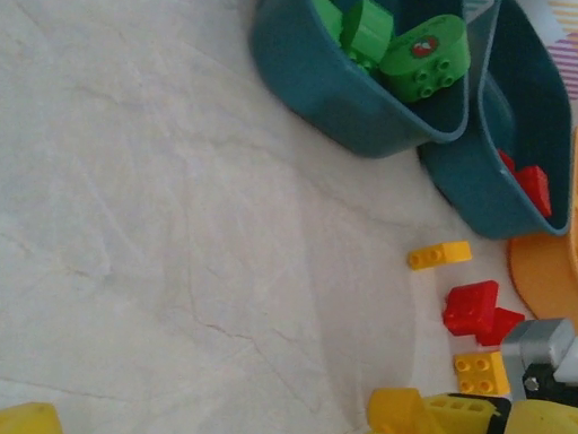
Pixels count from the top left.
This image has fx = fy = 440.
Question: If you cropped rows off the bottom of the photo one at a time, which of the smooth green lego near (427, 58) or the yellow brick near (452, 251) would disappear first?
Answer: the yellow brick

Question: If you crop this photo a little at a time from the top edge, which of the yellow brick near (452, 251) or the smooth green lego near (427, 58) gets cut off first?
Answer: the smooth green lego

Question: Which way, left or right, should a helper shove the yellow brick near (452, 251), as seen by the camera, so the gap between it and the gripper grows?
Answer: right

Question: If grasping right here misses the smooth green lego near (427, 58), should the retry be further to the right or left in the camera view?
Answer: right

